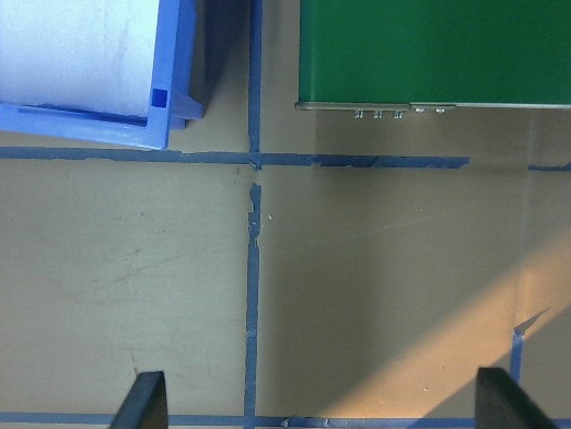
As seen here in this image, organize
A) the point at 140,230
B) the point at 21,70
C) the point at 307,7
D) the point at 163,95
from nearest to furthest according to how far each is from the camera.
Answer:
the point at 163,95 → the point at 307,7 → the point at 21,70 → the point at 140,230

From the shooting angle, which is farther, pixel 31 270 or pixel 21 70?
pixel 31 270

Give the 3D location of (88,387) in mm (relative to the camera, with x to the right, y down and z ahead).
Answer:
(-179, 157, 461)

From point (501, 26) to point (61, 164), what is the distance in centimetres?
36.4

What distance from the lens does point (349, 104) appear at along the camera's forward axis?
35.8cm

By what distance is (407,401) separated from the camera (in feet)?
1.55

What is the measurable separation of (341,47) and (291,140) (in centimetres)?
10.4

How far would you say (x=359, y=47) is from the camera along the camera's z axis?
352 mm

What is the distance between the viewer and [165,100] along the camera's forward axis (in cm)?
29.1

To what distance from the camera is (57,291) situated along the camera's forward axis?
44.8 cm

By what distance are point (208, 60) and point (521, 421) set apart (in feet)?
1.22

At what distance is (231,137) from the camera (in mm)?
433

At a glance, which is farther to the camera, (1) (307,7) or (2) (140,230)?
(2) (140,230)

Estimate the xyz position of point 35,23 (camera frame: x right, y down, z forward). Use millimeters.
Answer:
(-195, -149, 387)

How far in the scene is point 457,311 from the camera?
0.46m

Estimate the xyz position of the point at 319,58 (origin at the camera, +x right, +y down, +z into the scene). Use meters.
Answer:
(0.024, -0.109, 0.352)

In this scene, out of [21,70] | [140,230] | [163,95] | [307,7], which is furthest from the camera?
[140,230]

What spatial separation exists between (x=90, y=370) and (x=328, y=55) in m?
0.34

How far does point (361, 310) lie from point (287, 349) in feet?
0.25

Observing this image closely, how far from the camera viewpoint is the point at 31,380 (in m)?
0.46

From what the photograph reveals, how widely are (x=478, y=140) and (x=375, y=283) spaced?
0.15 meters

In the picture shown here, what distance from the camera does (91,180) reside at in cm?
43.5
